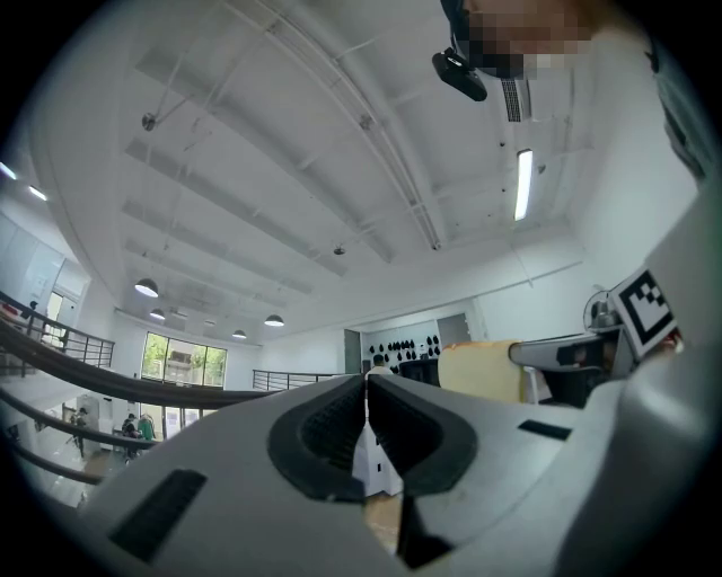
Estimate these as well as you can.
* **point (467, 272) observed depth (cm):** 319
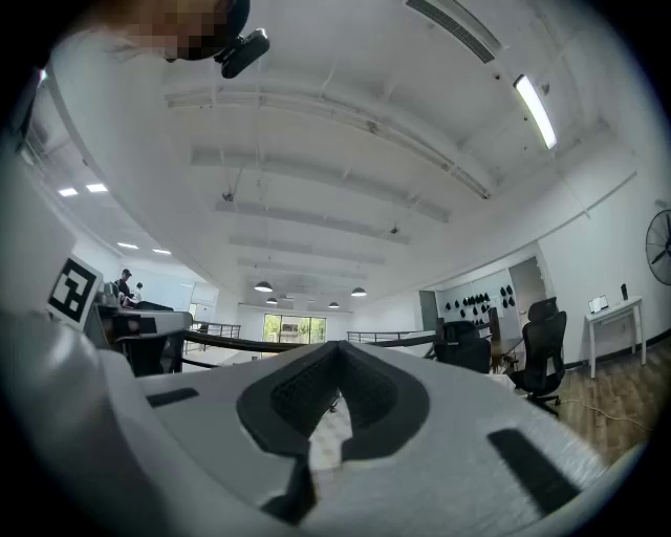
* **point (377, 145) observed depth (cm):** 205
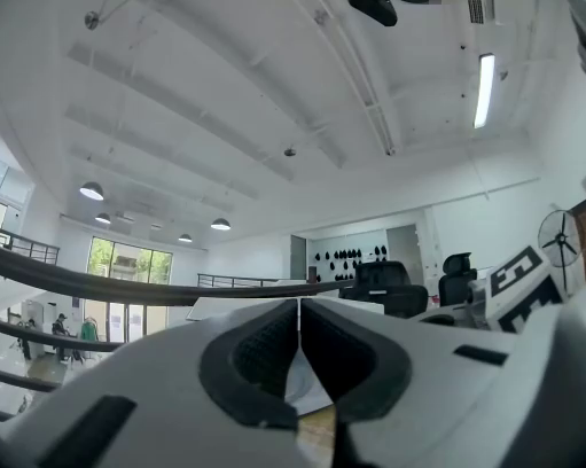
* **point (195, 69) observed depth (cm):** 160
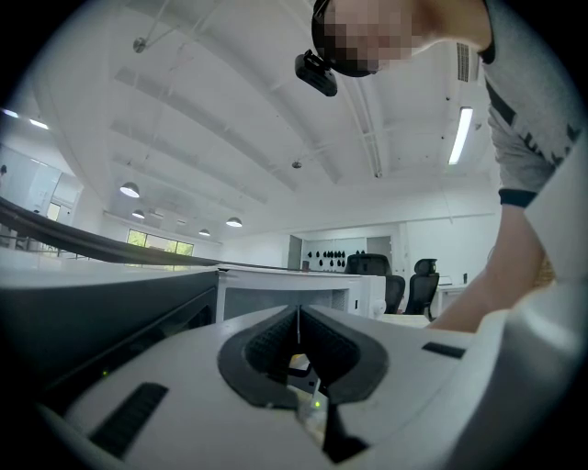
* **point (366, 118) observed depth (cm):** 186
